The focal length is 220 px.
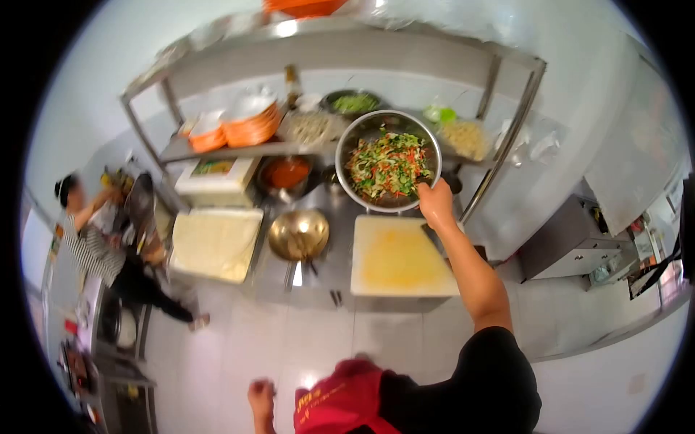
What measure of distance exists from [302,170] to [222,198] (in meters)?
0.407

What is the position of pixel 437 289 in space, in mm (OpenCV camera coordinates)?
(315, 246, 845)

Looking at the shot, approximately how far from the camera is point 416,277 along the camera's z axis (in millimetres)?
855

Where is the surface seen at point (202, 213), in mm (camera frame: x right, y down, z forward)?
(-762, -73, 877)

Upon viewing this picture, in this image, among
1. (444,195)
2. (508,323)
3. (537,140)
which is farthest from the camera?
(537,140)

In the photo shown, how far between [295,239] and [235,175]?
38.8cm

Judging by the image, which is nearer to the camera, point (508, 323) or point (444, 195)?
point (508, 323)

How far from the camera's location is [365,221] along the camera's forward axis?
3.121ft

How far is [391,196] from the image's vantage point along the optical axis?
21.21 inches

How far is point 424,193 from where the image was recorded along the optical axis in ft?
1.407

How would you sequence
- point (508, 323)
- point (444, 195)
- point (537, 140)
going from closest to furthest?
point (508, 323), point (444, 195), point (537, 140)

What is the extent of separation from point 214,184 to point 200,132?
0.923 ft

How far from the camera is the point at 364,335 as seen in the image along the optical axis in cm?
141.6

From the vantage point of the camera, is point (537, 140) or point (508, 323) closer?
point (508, 323)

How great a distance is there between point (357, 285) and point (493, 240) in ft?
3.695

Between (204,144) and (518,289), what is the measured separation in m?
2.641

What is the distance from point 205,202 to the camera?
905 mm

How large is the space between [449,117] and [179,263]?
136.4cm

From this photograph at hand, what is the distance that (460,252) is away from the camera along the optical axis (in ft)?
1.309

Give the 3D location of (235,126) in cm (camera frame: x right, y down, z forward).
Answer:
(-39.0, -32.2, 56.5)

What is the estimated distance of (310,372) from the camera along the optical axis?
1298 millimetres

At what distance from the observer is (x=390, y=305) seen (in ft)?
4.686
